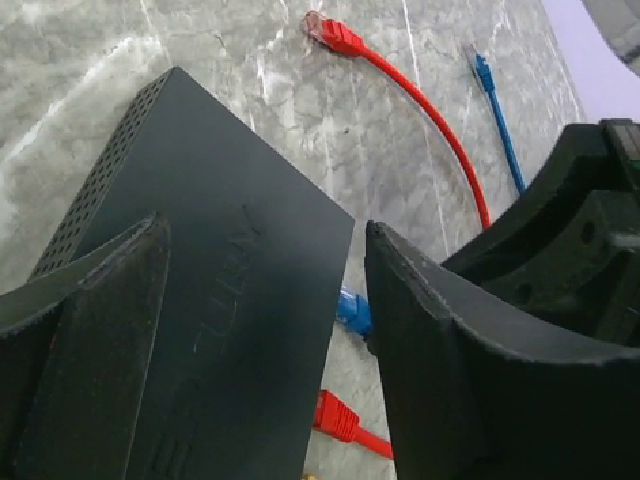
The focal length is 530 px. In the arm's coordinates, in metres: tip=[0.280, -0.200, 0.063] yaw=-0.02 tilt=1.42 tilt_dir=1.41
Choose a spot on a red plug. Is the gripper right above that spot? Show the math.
Red plug: at (337, 420)
Going straight down, the gripper lands at: (208, 251)
Error right in the image ≈ 0.073 m
Error up in the image ≈ -0.046 m
Image right, in the arm's axes = (cos(yaw), sin(yaw)) = (cos(-0.02), sin(-0.02)) = (1.000, -0.020)
Image up, in the arm's axes = (-sin(yaw), cos(yaw)) = (0.020, 1.000)
Move = error right × image right + error up × image up = 0.073 × (1.000, -0.020) + (-0.046) × (0.020, 1.000) = (0.072, -0.047) m
Goal = tip + move = (0.280, -0.200) + (0.072, -0.047) = (0.352, -0.247) m
Length of the move = √(0.072² + (-0.047)²) = 0.086 m
Lined up (within 0.02 m)? 0.086 ≥ 0.02, so no
